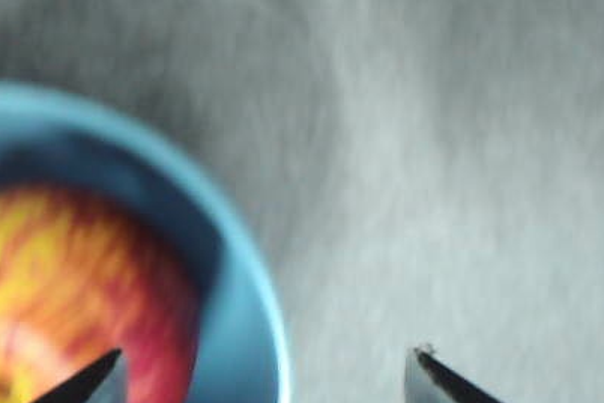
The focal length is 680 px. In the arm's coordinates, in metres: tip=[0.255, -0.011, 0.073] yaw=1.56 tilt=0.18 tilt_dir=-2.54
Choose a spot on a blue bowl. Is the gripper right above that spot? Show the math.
Blue bowl: pixel (230, 238)
Spot straight below the gripper: (284, 310)
Offset right in the picture ~ -0.013 m
Offset up in the picture ~ 0.018 m
Picture right, in the arm's axes = (cos(yaw), sin(yaw)) = (cos(1.56), sin(1.56)) = (0.011, 1.000)
Picture up, in the arm's axes = (-sin(yaw), cos(yaw)) = (-1.000, 0.011)
Move = offset right * picture right + offset up * picture up = -0.013 * (0.011, 1.000) + 0.018 * (-1.000, 0.011) = (-0.018, -0.013) m
New position = tip + move = (0.255, -0.011) + (-0.018, -0.013) = (0.237, -0.024) m
Length of the move = sqrt((-0.018)**2 + (-0.013)**2) = 0.022 m
Lined up (within 0.02 m)? 0.022 >= 0.02, so no
